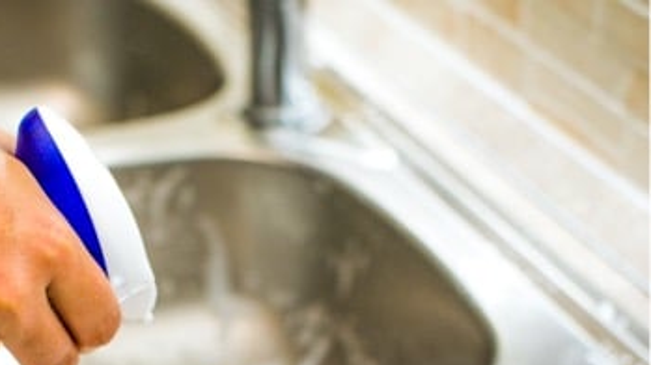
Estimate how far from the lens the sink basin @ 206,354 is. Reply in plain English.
I'd say 1.25 m.
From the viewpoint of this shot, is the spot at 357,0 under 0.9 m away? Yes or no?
no
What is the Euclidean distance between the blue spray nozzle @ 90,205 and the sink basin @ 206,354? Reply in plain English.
Close to 0.49 m.
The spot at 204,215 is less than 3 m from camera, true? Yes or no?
yes
